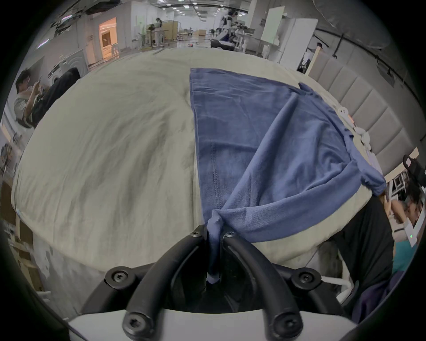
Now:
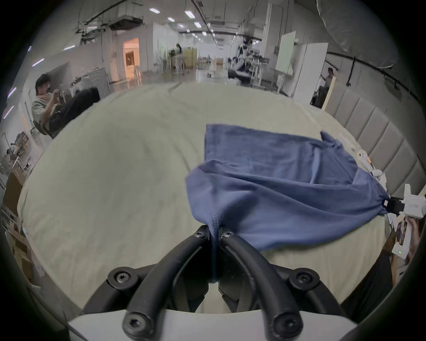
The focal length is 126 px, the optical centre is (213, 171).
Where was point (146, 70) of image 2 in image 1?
[124, 47]
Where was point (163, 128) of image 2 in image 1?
[151, 74]
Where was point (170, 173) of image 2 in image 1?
[160, 95]
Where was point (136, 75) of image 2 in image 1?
[114, 53]
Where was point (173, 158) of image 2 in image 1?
[163, 87]
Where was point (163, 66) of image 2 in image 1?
[142, 41]
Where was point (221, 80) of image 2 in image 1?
[204, 48]
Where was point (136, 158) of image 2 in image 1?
[129, 93]
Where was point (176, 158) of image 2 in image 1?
[166, 87]
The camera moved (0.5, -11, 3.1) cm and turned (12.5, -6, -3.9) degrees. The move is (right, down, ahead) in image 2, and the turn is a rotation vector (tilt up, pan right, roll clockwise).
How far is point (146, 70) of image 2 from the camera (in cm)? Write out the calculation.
Same point in image 1: (124, 47)
Lens distortion: too large to triangulate
Estimated depth ~ 433.7 cm
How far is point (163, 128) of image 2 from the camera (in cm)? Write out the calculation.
Same point in image 1: (151, 74)
Lens distortion: too large to triangulate
Estimated depth ~ 30.9 cm
